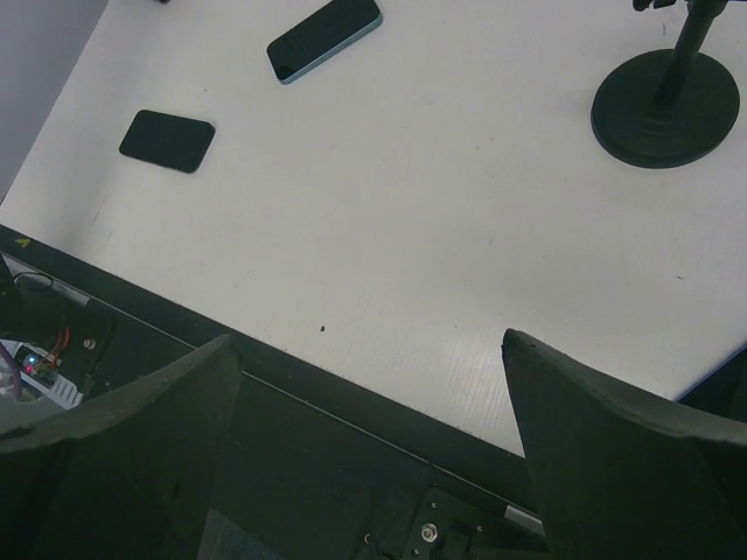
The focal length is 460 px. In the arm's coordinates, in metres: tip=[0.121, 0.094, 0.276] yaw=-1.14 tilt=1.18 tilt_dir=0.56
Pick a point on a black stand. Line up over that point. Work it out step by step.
Black stand: at (665, 107)
Spot straight below the gripper: (472, 384)
Error right in the image ≈ 0.181 m
Error up in the image ≈ 0.226 m
Image right, in the arm's axes = (cos(yaw), sin(yaw)) = (cos(-1.14), sin(-1.14)) = (0.418, -0.909)
Image up, in the arm's axes = (-sin(yaw), cos(yaw)) = (0.909, 0.418)
Move = error right · image right + error up · image up = 0.181 · (0.418, -0.909) + 0.226 · (0.909, 0.418) = (0.281, -0.070) m
New position = tip + move = (0.121, 0.094) + (0.281, -0.070) = (0.402, 0.024) m
Distance to move = √(0.281² + (-0.070)²) = 0.290 m
Lined up before the move (within 0.02 m)? 0.290 ≥ 0.02, so no
